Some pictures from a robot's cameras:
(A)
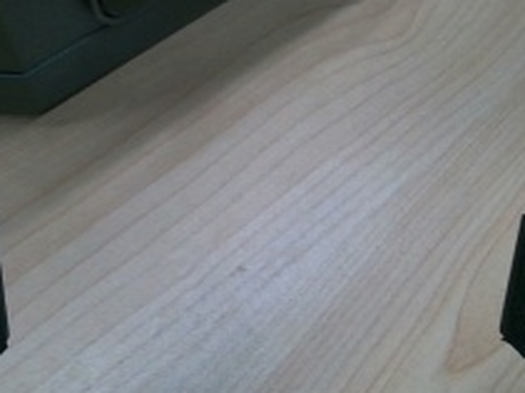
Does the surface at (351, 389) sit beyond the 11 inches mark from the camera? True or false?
false
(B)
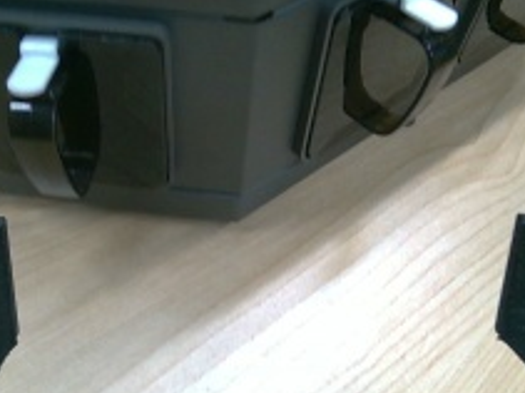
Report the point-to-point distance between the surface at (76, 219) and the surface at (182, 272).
2.2 inches
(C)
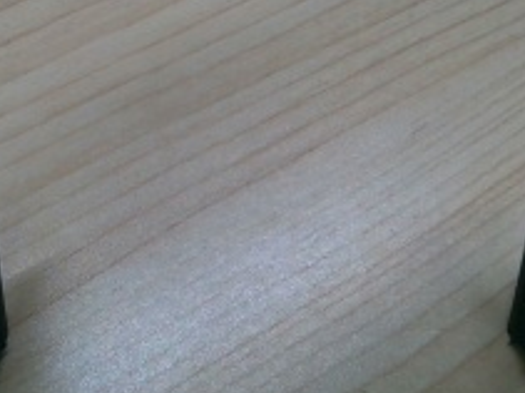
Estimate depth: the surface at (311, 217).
4.4 inches
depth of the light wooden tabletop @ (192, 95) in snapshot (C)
4.8 inches
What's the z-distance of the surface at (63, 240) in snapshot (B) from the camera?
9.2 inches
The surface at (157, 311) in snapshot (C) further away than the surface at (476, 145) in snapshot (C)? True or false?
false
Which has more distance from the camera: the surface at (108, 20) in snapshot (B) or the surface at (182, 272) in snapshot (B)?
the surface at (182, 272) in snapshot (B)
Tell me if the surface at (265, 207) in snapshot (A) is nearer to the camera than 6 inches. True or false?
false
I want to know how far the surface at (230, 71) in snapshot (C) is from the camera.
5.0 inches
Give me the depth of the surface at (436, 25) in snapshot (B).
7.0 inches
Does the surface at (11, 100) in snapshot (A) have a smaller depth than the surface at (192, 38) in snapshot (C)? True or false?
false
